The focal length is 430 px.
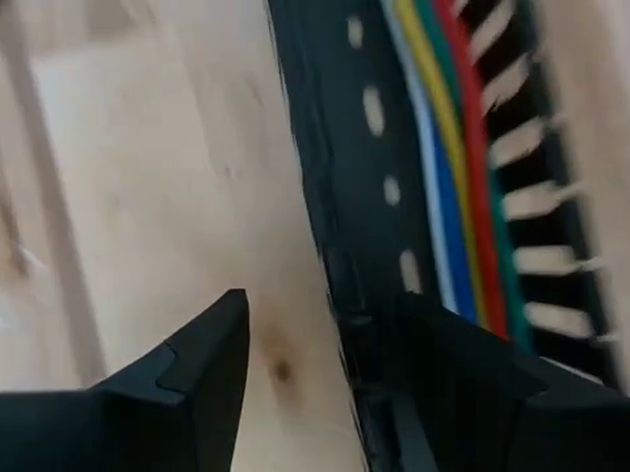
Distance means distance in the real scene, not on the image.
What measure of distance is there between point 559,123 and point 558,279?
4.8 centimetres

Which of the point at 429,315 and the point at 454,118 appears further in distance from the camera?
the point at 454,118

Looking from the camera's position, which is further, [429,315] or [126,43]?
[126,43]

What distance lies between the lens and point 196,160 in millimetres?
129

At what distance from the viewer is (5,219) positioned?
4.96 inches

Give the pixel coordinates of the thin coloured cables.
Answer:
[458, 171]

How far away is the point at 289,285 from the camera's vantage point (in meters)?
0.128

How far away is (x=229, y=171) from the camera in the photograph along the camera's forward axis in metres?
0.130

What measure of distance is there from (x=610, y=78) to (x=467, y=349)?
112 mm

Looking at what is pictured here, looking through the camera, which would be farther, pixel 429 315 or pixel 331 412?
pixel 331 412

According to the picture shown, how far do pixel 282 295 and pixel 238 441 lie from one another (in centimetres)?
4.5

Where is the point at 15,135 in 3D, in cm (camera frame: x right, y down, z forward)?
(-9.4, -3.2, 12.8)

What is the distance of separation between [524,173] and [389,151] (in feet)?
0.136

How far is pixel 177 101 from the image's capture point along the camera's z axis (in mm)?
130

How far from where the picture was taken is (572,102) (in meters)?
0.135

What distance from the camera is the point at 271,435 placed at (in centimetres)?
12.5

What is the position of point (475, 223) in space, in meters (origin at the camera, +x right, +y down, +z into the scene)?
(0.046, -0.004, 0.125)

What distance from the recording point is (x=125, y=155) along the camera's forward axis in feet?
0.422
